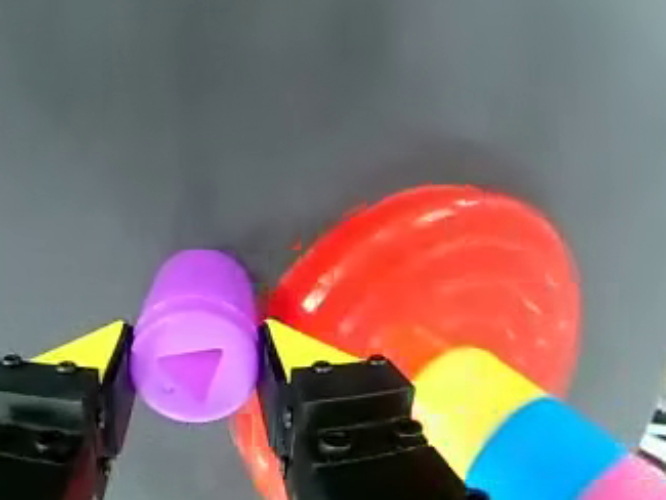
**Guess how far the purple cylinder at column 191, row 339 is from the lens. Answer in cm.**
8 cm

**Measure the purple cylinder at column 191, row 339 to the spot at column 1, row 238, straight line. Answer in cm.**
10 cm

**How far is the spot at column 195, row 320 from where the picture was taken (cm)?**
9 cm

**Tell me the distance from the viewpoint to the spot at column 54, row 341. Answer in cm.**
14 cm

